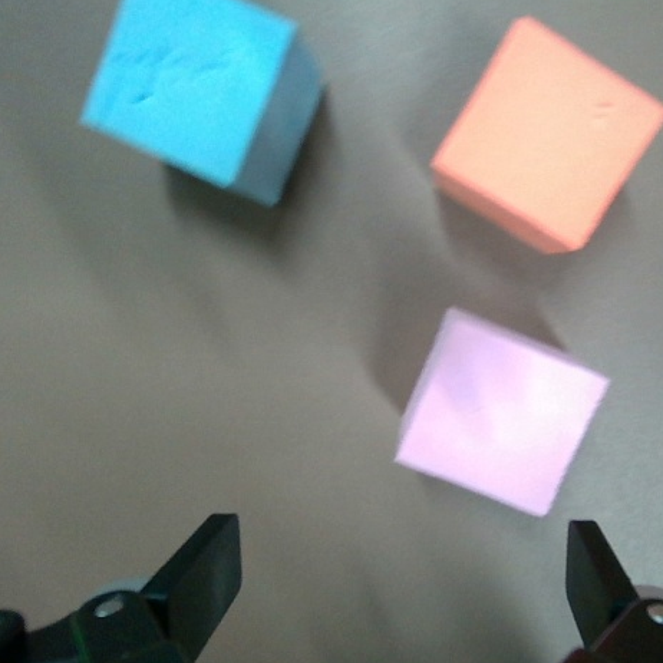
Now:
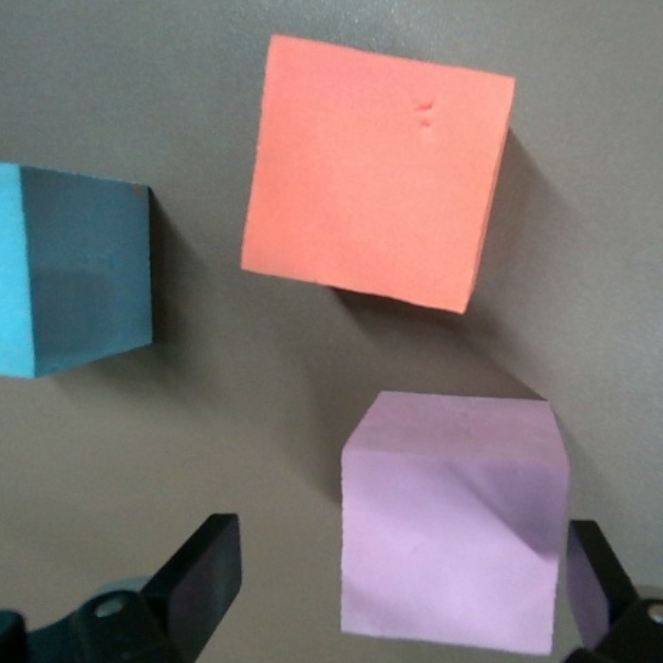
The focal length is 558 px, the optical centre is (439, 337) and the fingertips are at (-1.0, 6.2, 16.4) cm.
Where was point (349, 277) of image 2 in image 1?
[511, 194]
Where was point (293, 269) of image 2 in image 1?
[475, 175]
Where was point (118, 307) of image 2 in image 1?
[277, 164]
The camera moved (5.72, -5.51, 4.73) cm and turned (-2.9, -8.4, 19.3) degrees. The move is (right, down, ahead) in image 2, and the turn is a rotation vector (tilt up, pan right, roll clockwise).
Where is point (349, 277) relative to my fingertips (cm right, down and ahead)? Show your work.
Match in image 1: (511, 194)
Lens distortion: small
With the camera's turn undone = (511, 194) rotated by (2.9, 8.4, -19.3) degrees = (538, 130)
Disparity in x = 538 − 349 = 189 px
Pixels from centre = 538 − 439 = 99 px
Depth = (focal length × move right − pixels from centre × move ahead) / disparity = (558 × 5.72 − 99 × 4.73) / 189 = (3191.76 − 468.27) / 189 = 2723.49 / 189 = 14.4 cm
Right of the camera = (x − centre x) × depth / focal length = (349 − 439) × 14.4 / 558 = -2.3 cm
Down from the camera = (y − centre y) × depth / focal length = (277 − 337) × 14.4 / 558 = -1.5 cm
Offset = (right, down, depth) − fingertips = (-2.3, -1.5, 14.4) − (-1.0, 6.2, 16.4) = (-1.3, -7.7, -2.0) cm
If I closed now, would that point be between the fingertips? no
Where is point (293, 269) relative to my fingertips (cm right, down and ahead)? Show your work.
Match in image 1: (475, 175)
Lens distortion: small
With the camera's turn undone = (475, 175) rotated by (2.9, 8.4, -19.3) degrees = (496, 125)
Disparity in x = 496 − 293 = 203 px
Pixels from centre = 496 − 439 = 57 px
Depth = (focal length × move right − pixels from centre × move ahead) / disparity = (558 × 5.72 − 57 × 4.73) / 203 = (3191.76 − 269.61) / 203 = 2922.15 / 203 = 14.4 cm
Right of the camera = (x − centre x) × depth / focal length = (293 − 439) × 14.4 / 558 = -3.8 cm
Down from the camera = (y − centre y) × depth / focal length = (269 − 337) × 14.4 / 558 = -1.8 cm
Offset = (right, down, depth) − fingertips = (-3.8, -1.8, 14.4) − (-1.0, 6.2, 16.4) = (-2.8, -8.0, -2.0) cm
If I closed now, would that point be between the fingertips? no
